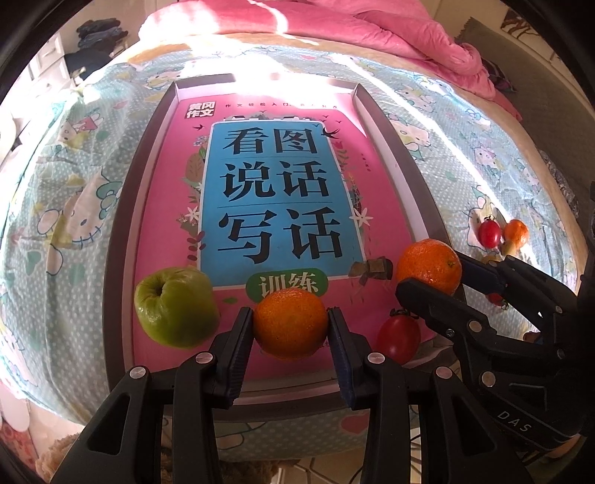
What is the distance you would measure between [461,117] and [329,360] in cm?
53.8

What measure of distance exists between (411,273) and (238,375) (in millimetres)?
100

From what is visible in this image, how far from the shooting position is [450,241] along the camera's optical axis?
0.14m

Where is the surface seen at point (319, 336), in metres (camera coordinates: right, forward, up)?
(0.013, 0.103, -0.038)

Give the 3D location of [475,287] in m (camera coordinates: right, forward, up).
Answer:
(0.118, 0.113, -0.021)

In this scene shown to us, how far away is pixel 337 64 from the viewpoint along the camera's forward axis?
1.057ft

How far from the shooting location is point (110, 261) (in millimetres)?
104

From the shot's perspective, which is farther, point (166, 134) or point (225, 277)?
point (166, 134)

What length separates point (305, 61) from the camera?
1.011ft

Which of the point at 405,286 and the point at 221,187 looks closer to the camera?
the point at 405,286

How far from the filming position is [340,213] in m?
0.17

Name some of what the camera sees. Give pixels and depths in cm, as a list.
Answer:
- orange (291, 323): 10.1 cm
- shallow tray (398, 156): 18.1 cm
- red cherry tomato (399, 338): 11.6 cm
- green apple (175, 307): 8.3 cm

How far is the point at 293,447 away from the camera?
116 mm

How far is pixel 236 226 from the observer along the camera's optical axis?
151 millimetres

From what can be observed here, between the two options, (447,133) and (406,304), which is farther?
(447,133)

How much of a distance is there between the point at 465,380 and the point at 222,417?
0.11 m

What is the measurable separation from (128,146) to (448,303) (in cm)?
28.2

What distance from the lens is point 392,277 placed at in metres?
0.15
